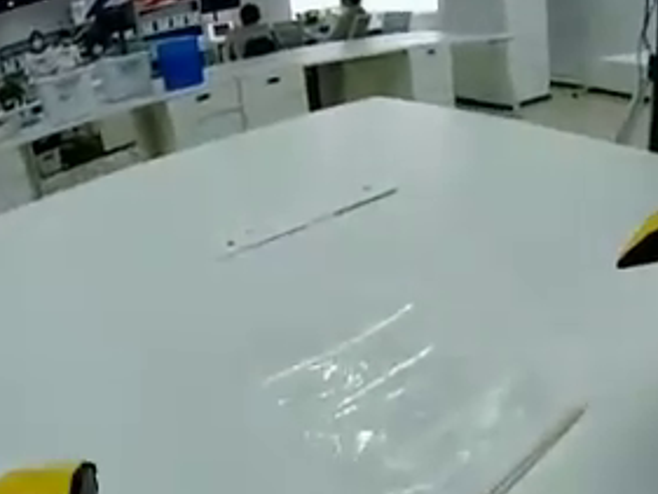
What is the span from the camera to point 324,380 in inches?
15.60

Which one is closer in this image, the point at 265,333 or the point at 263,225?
the point at 265,333

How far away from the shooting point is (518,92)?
429.2 cm

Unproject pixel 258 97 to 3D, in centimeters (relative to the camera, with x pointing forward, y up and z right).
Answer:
(259.1, 80.6, -39.0)

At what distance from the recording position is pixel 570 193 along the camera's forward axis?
0.66 metres

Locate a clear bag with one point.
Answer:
(399, 417)

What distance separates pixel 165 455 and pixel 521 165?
0.70 metres

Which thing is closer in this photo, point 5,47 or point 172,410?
point 172,410

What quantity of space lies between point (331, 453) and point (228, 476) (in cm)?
7.5

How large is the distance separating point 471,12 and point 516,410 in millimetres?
4740

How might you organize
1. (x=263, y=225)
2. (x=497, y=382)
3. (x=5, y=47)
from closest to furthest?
(x=497, y=382)
(x=263, y=225)
(x=5, y=47)

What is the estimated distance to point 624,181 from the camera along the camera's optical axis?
67.5 centimetres

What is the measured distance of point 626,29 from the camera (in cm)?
400.7

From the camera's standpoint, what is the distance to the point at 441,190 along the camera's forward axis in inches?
28.48

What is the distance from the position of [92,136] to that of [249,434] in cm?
492.9

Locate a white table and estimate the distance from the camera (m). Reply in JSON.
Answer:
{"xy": [83, 375], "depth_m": 0.431}

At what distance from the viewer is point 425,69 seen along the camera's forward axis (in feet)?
10.53

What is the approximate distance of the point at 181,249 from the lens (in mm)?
658

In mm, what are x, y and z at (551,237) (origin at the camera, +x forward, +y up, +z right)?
(549, 10, 264)
